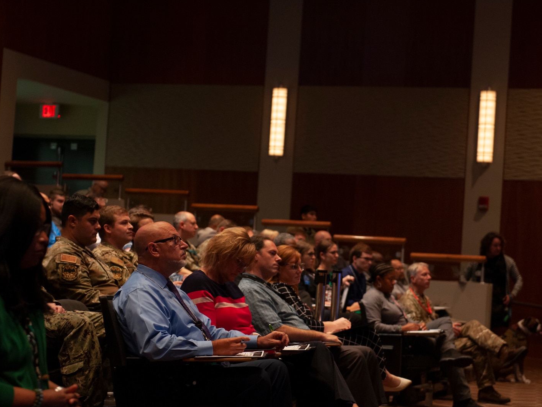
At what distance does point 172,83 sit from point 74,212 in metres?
7.48

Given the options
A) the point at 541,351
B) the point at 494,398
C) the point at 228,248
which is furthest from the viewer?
the point at 541,351

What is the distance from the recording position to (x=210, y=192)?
11093 millimetres

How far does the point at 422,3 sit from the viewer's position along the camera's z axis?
1050 cm

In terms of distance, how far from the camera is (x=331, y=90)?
10.8 meters

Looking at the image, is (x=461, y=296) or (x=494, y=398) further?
(x=461, y=296)

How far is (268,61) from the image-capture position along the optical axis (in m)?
11.0

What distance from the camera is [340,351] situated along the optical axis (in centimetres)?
418

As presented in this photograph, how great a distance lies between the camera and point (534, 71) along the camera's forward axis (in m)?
10.1

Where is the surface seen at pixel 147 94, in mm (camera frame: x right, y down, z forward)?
(-1823, -1606, 11391)

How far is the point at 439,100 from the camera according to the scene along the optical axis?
10.4m

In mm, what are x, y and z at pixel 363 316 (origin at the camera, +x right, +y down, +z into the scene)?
(603, 738, 5041)

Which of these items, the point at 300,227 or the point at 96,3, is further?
the point at 96,3

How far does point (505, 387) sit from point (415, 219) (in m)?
3.32

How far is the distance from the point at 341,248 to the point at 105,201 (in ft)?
9.16

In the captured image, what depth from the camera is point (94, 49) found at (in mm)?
11164

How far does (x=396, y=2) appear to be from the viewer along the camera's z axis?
10.6m

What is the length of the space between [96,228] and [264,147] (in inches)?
272

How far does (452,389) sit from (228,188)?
18.5 ft

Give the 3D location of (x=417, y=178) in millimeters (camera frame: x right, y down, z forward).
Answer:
(1986, -341, 10429)

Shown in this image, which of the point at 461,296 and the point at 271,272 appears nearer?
the point at 271,272

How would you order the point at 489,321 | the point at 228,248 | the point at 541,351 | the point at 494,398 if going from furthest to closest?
1. the point at 541,351
2. the point at 489,321
3. the point at 494,398
4. the point at 228,248

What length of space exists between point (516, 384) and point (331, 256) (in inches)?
113
